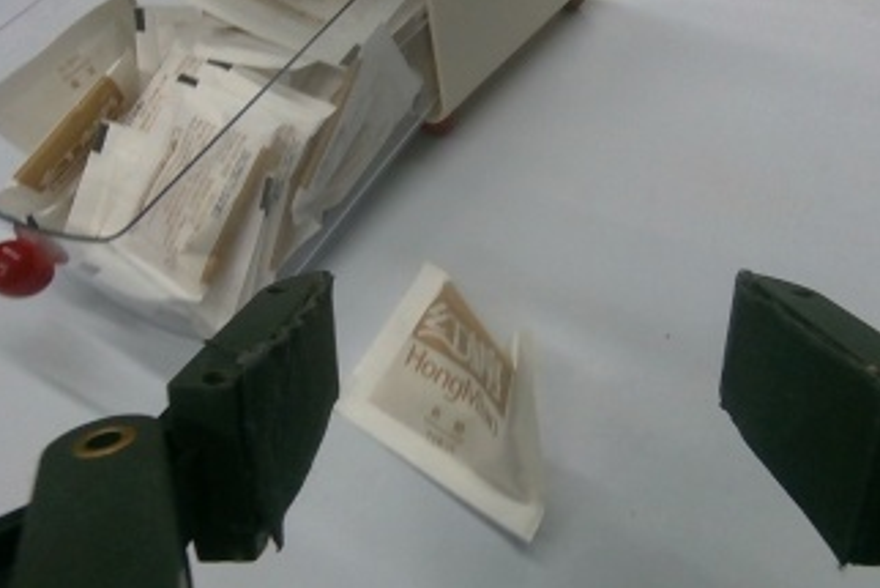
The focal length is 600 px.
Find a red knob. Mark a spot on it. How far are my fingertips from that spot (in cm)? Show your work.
Where the fingertips would meet: pixel (521, 299), depth ~ 11.2 cm
Red knob: pixel (17, 266), depth ~ 16.8 cm
Ahead = object depth - fingertip depth = 16.8 - 11.2 = 5.6 cm
Right of the fingertips ~ -13.9 cm
Down from the fingertips ~ -0.6 cm
Total distance = sqrt(ahead**2 + right**2 + down**2) = sqrt(5.6**2 + (-13.9)**2 + (-0.6)**2) = 15.0 cm
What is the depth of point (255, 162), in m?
0.17
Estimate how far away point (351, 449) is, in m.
0.16
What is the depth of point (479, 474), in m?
0.15
